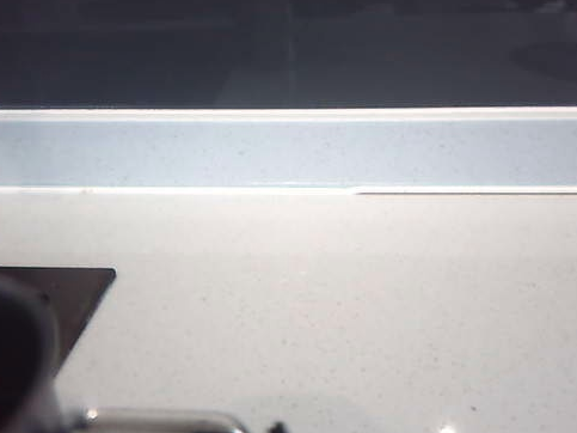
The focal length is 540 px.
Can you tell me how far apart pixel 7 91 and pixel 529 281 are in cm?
36.2

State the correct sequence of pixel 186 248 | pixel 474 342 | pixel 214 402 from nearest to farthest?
1. pixel 214 402
2. pixel 474 342
3. pixel 186 248

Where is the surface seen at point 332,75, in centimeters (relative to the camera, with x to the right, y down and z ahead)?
(3.0, -9.6, 37.6)

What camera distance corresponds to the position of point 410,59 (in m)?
0.368

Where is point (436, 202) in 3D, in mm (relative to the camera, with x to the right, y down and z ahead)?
(101, -9, 368)

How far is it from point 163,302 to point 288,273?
0.224 feet

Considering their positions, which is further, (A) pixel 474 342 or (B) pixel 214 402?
(A) pixel 474 342

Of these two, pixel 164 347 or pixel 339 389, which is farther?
pixel 164 347

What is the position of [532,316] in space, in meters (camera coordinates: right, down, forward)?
(0.117, 0.048, 0.259)

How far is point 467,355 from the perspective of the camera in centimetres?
23.6

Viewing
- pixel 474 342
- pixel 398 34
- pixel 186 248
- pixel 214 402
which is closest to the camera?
pixel 214 402

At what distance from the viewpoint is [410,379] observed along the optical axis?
0.225 metres

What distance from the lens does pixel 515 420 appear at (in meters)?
0.204

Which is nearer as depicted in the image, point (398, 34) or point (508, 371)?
point (508, 371)

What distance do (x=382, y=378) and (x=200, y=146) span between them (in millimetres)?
216

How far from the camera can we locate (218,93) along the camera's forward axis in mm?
385

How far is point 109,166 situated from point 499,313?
0.275 m

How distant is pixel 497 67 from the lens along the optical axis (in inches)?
14.48

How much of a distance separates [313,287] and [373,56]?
173 millimetres

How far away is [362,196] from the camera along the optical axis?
1.247ft

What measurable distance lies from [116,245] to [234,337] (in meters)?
0.117

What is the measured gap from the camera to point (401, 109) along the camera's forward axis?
0.372 metres

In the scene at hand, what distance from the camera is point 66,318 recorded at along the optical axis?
266mm
